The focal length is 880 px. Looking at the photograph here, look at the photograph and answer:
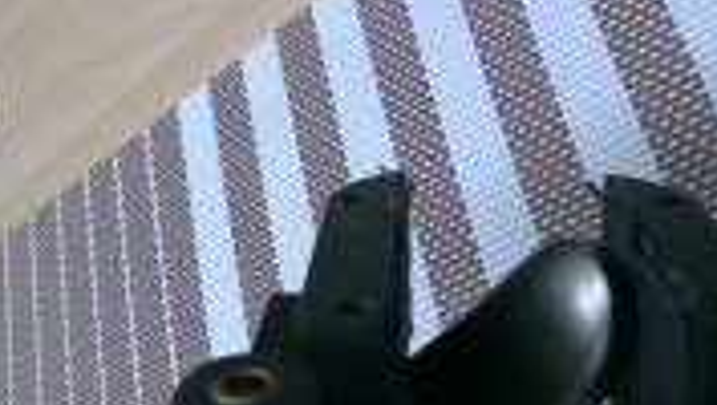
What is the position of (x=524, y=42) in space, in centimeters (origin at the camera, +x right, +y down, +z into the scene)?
(3.0, -2.9, 15.5)

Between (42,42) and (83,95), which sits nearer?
(83,95)

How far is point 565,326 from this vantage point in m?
0.089

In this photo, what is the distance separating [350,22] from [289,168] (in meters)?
0.033

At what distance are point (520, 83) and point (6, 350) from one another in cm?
16.4

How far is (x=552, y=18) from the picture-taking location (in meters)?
0.152

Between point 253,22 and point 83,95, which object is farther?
point 83,95

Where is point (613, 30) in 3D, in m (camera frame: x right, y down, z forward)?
(0.043, -0.029, 0.143)

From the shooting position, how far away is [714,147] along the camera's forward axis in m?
0.127

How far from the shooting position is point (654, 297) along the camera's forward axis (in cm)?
8.3

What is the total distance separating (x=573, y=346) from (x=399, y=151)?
84mm

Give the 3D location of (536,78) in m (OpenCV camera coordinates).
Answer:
(0.031, -0.022, 0.151)

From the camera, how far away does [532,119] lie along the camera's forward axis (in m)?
0.150

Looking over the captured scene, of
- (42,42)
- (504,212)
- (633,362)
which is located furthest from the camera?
(42,42)

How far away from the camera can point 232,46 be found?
0.210m

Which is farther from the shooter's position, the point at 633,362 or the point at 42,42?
the point at 42,42

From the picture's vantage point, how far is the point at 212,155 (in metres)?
0.205

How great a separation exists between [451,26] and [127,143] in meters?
0.100

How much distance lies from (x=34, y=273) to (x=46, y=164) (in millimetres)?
32

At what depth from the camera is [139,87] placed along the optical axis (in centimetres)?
23.2

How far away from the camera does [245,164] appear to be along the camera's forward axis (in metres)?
0.197

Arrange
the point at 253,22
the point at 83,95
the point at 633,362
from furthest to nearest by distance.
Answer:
the point at 83,95
the point at 253,22
the point at 633,362
